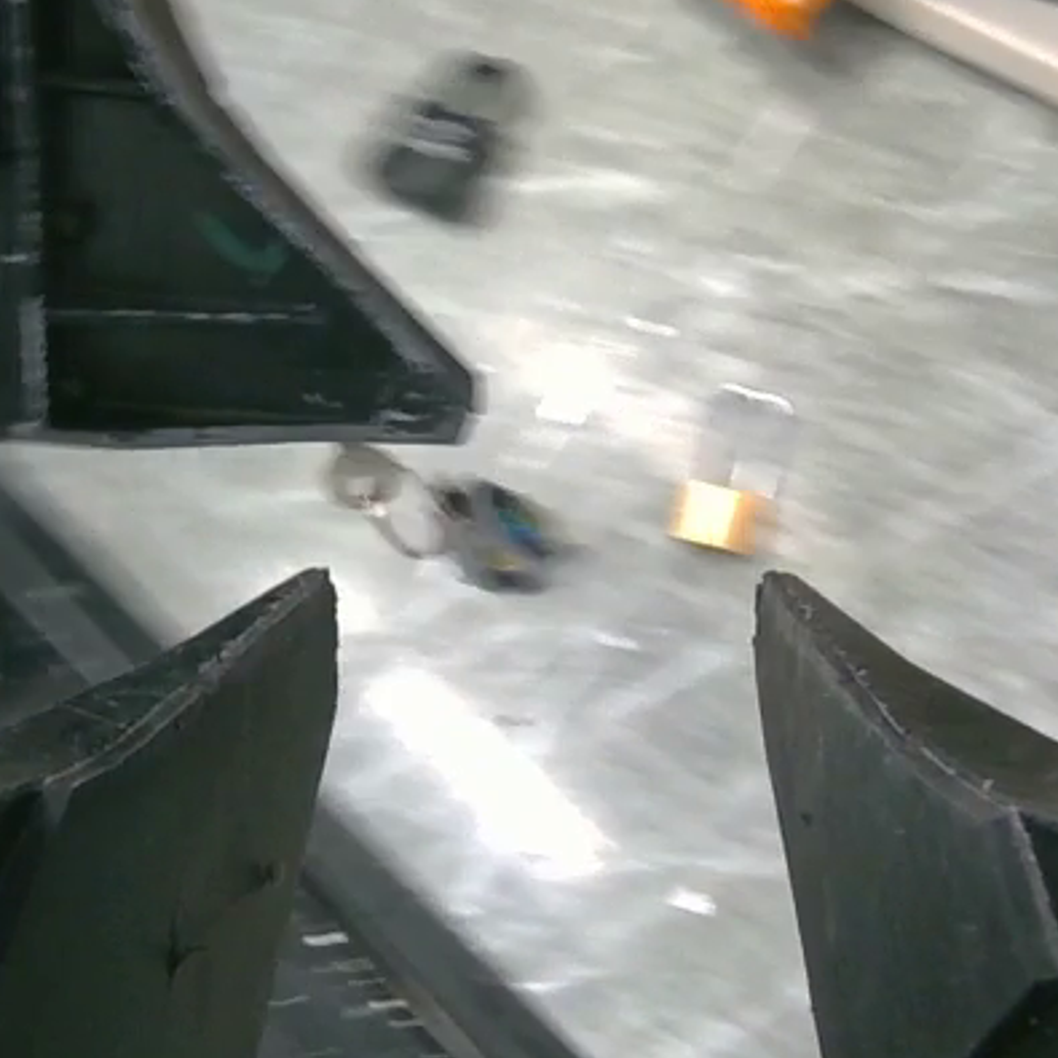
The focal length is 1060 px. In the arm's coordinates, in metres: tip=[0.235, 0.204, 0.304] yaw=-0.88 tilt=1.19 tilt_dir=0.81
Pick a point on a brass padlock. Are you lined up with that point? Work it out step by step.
Brass padlock: at (727, 502)
Going straight down, the gripper lands at: (794, 720)
Offset right in the image ≈ -0.022 m
Offset up in the image ≈ 0.088 m
Image right, in the arm's axes = (cos(yaw), sin(yaw)) = (cos(-0.88), sin(-0.88)) = (0.637, -0.771)
Image up, in the arm's axes = (-sin(yaw), cos(yaw)) = (0.771, 0.637)
Move = offset right × image right + offset up × image up = -0.022 × (0.637, -0.771) + 0.088 × (0.771, 0.637) = (0.054, 0.073) m
New position = tip + move = (0.235, 0.204) + (0.054, 0.073) = (0.289, 0.277) m
Length of the move = √(0.054² + 0.073²) = 0.091 m
Lined up (within 0.02 m)? 0.091 ≥ 0.02, so no
